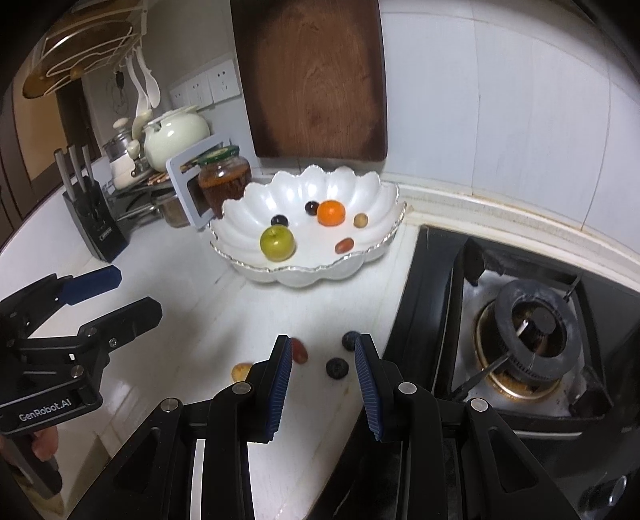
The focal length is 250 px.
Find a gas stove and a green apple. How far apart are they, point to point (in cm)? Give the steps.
Gas stove: at (528, 332), depth ≈ 17.2 cm
Green apple: at (277, 243), depth ≈ 31.5 cm
Gap in the image plane ≈ 27.5 cm
Depth gap = 31.5 - 17.2 = 14.3 cm
Distance = sqrt(gap in the image plane^2 + depth gap^2) = sqrt(27.5^2 + 14.3^2) = 31.0 cm
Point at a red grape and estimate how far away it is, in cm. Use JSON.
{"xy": [299, 351], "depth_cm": 23.5}
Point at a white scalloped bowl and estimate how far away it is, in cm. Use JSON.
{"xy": [372, 187], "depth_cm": 38.8}
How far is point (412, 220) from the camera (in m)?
0.394
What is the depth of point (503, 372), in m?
0.177
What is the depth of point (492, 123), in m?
0.254
